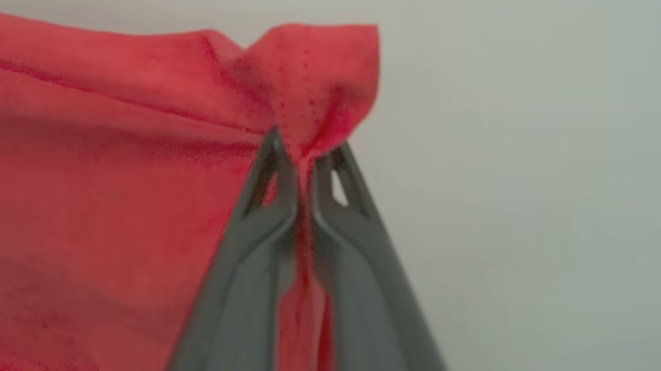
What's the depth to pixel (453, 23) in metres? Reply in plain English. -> Pixel (453, 23) sits about 0.213 m away.
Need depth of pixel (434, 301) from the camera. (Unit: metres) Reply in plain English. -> Close to 0.311 m.
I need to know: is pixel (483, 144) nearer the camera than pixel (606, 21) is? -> no
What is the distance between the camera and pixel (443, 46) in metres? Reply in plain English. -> The camera is 0.220 m from pixel (443, 46).
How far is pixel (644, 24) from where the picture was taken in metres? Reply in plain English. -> About 0.201 m from the camera.
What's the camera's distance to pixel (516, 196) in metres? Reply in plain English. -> Somewhere near 0.259 m.
